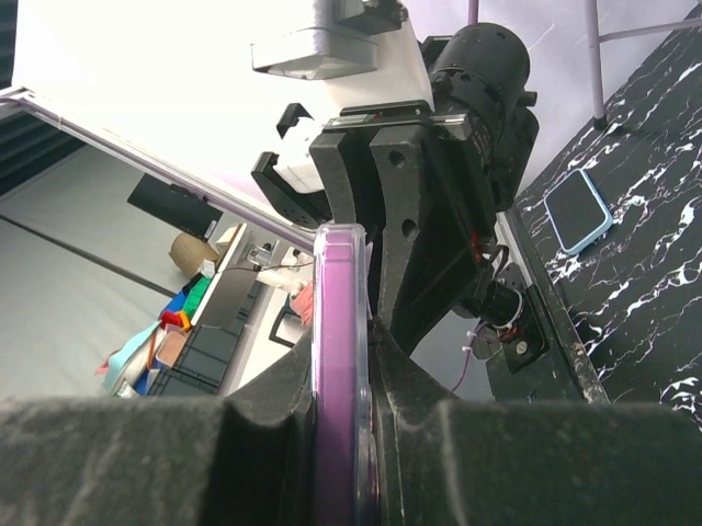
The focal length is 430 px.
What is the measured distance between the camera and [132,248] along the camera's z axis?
321.4 cm

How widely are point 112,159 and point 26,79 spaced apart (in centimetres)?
312.3

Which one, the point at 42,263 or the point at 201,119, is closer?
the point at 201,119

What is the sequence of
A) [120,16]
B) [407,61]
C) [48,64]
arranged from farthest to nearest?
[48,64], [120,16], [407,61]

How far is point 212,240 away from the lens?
3.103 m

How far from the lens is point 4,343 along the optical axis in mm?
2536

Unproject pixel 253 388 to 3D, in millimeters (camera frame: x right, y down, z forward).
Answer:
(-19, 24, 84)

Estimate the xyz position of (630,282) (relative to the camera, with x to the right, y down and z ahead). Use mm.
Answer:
(327, 17, 500)

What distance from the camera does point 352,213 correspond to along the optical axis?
215 millimetres

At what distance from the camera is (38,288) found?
2785mm

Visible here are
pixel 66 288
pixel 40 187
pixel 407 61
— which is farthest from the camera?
pixel 40 187

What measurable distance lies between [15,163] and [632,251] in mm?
3779

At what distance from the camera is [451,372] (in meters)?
0.749

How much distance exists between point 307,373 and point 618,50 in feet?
2.670

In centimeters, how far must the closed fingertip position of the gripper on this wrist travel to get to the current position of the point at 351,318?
6.4

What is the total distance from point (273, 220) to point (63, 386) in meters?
2.355

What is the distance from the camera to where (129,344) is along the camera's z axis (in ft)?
7.852

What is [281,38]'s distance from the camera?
16.2 centimetres

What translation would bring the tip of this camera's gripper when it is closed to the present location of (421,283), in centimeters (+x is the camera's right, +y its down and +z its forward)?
(3.7, -1.2, 6.9)

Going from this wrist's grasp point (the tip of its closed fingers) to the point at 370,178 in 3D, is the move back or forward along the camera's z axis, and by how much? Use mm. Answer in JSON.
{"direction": "forward", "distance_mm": 64}

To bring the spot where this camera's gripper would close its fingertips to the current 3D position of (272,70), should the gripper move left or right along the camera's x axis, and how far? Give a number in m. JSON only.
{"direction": "left", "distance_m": 0.031}

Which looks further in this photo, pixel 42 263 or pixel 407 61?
pixel 42 263

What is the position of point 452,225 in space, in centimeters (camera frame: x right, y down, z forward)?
(4.9, -2.1, 20.9)

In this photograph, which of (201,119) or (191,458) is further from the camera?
(201,119)

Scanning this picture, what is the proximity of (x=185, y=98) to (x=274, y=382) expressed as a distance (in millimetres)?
865

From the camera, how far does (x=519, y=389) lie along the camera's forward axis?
583mm

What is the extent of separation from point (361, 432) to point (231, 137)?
868 millimetres
